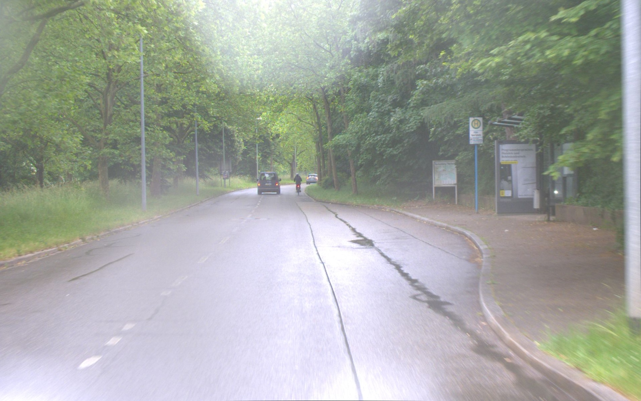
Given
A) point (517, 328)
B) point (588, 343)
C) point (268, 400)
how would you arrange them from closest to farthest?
point (268, 400) < point (588, 343) < point (517, 328)

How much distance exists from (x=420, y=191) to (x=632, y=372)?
47.0 metres

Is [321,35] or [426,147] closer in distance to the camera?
[426,147]

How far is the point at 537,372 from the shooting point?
9.02 meters

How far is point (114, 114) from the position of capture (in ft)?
169

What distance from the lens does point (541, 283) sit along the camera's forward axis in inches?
612

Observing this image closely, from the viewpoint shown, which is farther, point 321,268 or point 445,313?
point 321,268

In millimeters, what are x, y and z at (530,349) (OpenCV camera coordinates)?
(1850, 1323, 9950)

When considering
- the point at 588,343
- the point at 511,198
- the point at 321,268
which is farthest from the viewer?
the point at 511,198

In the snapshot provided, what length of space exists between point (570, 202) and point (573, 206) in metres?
0.56

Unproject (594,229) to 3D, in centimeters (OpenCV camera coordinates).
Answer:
(646, 76, 2681)

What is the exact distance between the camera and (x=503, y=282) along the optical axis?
1559 centimetres

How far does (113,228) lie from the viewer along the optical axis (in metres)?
32.2

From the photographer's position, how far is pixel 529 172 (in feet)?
119

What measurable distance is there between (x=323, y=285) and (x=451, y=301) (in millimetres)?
2462

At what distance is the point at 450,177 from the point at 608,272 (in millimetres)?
33518

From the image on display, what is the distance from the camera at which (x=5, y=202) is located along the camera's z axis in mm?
32896

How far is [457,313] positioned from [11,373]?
5721 millimetres

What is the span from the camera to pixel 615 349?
8.86 m

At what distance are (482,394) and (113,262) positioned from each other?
13593 mm

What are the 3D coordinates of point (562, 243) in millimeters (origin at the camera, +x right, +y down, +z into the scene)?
(4872, 929, 22820)

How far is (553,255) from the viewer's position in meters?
20.5

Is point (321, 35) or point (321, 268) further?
point (321, 35)
